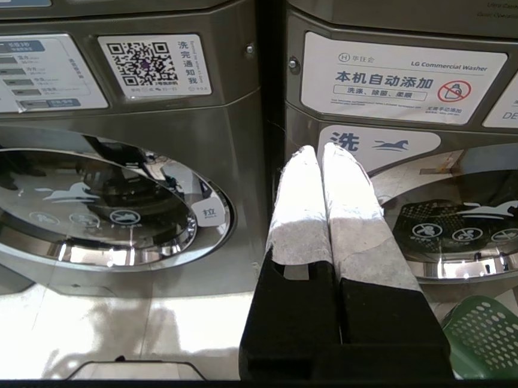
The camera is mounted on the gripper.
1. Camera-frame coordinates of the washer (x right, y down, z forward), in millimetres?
(248, -47, 452)
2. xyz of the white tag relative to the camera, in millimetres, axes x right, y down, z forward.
(79, -94, 398)
